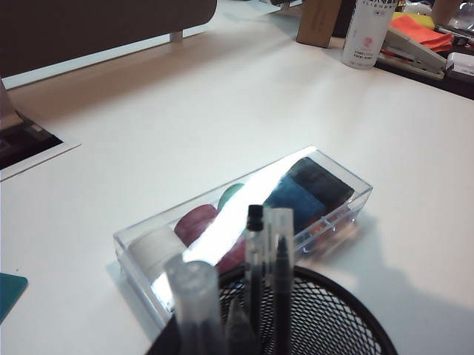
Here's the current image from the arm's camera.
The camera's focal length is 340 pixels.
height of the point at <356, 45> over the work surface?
Measured up from the work surface, the point at <356, 45> is at 4.1 centimeters.
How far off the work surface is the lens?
The camera is 22.7 centimeters above the work surface.
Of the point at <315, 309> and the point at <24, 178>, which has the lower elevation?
Of the point at <315, 309> and the point at <24, 178>, the point at <24, 178> is lower.
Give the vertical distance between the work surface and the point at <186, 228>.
The point at <186, 228> is 3.5 centimeters above the work surface.
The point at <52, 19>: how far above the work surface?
Measured up from the work surface, the point at <52, 19> is at 7.8 centimeters.
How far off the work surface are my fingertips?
To bring its tips level with the work surface, the hand must descend 13.6 centimeters.
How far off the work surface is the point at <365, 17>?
Relative to the work surface, the height of the point at <365, 17> is 8.8 centimeters.
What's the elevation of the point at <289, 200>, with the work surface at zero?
Measured up from the work surface, the point at <289, 200> is at 3.7 centimeters.
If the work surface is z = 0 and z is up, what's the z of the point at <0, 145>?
Measured up from the work surface, the point at <0, 145> is at 0.0 centimeters.
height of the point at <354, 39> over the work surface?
Measured up from the work surface, the point at <354, 39> is at 4.8 centimeters.
